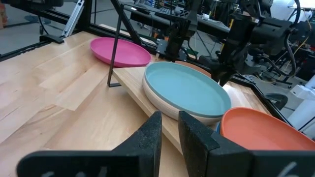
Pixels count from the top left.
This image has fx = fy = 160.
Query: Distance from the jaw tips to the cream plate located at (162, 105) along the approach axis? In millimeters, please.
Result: 144 millimeters from the fingertips.
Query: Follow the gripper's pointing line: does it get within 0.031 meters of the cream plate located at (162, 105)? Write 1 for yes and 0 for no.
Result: 0
